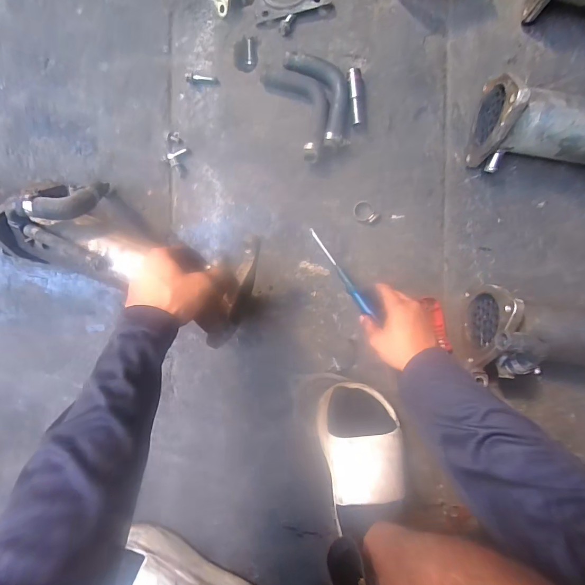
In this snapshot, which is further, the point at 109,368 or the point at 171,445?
the point at 171,445

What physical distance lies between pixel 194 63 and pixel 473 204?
47.4 centimetres

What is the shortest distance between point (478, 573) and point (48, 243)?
1.708 ft

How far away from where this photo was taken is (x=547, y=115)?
1.389 feet

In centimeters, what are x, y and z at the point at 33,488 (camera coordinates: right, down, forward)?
(-16.7, 12.6, 21.7)

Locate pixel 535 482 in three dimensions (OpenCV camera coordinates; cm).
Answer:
(20.8, 16.3, 28.8)

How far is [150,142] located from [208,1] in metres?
0.220

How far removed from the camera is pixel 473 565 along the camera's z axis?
0.213m

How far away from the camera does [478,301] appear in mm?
494

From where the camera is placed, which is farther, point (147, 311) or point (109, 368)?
point (147, 311)

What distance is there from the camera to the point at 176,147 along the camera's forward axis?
515 mm

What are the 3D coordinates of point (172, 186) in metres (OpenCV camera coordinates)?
(-0.185, -0.164, 0.520)

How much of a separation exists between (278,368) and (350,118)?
397 millimetres

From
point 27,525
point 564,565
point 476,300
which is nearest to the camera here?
point 27,525

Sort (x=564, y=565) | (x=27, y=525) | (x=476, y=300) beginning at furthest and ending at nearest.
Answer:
(x=476, y=300) > (x=564, y=565) > (x=27, y=525)

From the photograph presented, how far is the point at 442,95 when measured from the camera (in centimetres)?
50.5

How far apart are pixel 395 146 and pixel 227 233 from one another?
287 mm

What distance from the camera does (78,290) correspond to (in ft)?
1.745

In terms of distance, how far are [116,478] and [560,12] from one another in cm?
77.3

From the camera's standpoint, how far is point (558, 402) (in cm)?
52.2

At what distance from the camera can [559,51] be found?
488 mm

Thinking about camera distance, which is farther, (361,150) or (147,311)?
(361,150)

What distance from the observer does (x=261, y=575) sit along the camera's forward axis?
1.782 feet
